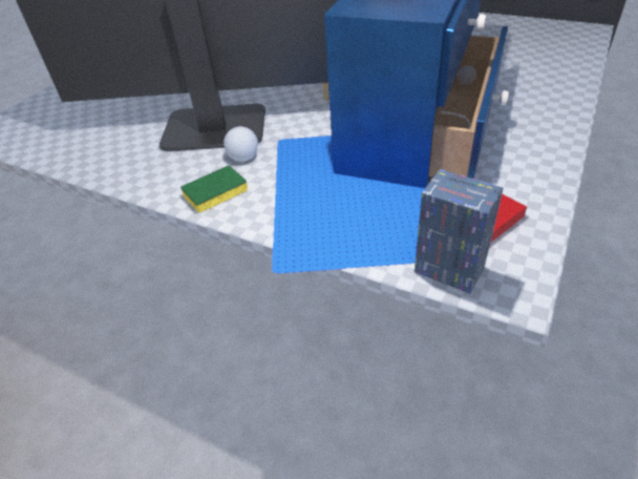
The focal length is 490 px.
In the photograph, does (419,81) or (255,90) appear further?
(255,90)

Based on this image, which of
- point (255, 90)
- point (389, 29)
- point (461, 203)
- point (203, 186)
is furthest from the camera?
point (255, 90)

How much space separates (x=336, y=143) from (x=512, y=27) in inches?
33.20

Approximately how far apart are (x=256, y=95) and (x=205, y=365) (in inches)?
32.18

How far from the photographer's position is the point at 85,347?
1.583 m

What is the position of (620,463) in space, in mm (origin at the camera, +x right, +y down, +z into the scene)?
(747, 555, 1215)

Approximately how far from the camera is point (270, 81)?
102.0cm

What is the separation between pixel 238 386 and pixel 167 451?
252mm

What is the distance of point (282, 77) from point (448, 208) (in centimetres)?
53.9

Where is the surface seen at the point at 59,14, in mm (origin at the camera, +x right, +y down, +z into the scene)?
(-481, -417, 920)

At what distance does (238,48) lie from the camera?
3.190 feet

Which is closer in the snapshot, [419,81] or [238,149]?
[419,81]

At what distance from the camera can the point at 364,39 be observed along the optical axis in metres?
0.746

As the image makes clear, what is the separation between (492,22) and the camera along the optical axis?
143.9 centimetres

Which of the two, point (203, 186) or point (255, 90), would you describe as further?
point (255, 90)

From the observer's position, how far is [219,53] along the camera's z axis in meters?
0.977

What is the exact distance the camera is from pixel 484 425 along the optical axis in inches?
51.51

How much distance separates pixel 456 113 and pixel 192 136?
22.06 inches

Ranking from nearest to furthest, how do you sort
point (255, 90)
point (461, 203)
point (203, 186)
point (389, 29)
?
1. point (461, 203)
2. point (389, 29)
3. point (203, 186)
4. point (255, 90)

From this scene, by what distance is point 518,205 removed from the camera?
80.2cm

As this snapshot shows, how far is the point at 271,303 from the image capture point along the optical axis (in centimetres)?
166.8

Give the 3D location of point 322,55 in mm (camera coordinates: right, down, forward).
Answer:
(7, -367, 985)

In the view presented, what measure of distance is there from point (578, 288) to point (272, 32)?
1293 millimetres
